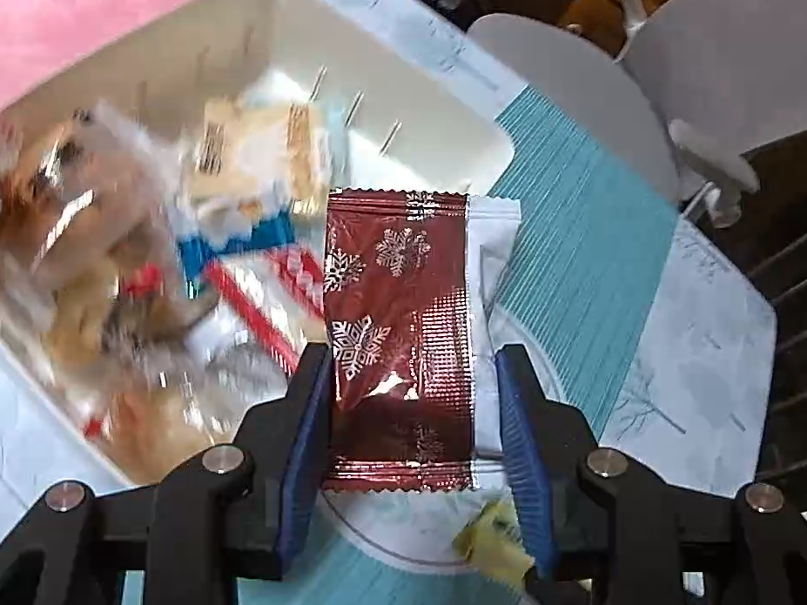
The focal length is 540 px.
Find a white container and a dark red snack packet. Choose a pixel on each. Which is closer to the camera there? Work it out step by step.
White container: at (233, 42), depth ≈ 39.9 cm
Dark red snack packet: at (398, 250), depth ≈ 12.4 cm
Compare the depths: 12.4 < 39.9
Answer: dark red snack packet
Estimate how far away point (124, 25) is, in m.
0.549
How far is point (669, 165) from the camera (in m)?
0.946
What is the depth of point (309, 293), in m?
0.264
